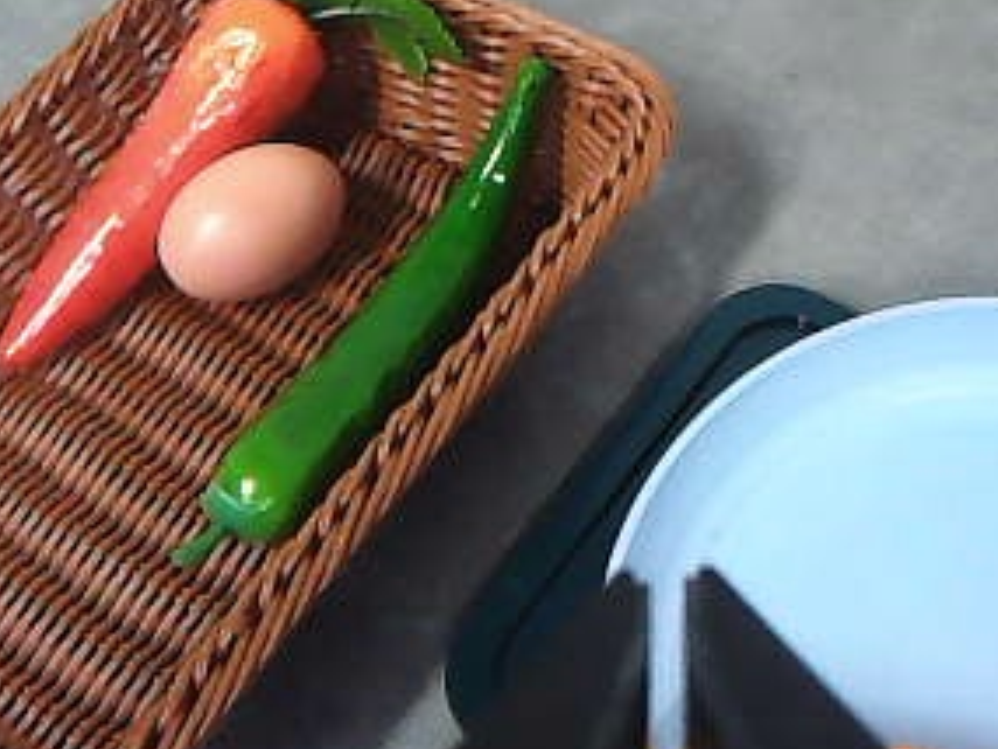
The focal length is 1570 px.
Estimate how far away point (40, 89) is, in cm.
49.8
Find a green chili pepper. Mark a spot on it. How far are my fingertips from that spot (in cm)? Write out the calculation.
Where the fingertips would meet: at (670, 615), depth ≈ 12.3 cm
Green chili pepper: at (285, 460), depth ≈ 41.9 cm
Ahead = object depth − fingertip depth = 41.9 − 12.3 = 29.6 cm
Right of the fingertips ≈ -10.0 cm
Down from the fingertips ≈ 3.0 cm
Total distance = √(ahead² + right² + down²) = √(29.6² + (-10.0)² + 3.0²) = 31.4 cm
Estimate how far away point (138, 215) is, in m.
0.476
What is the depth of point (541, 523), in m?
0.446
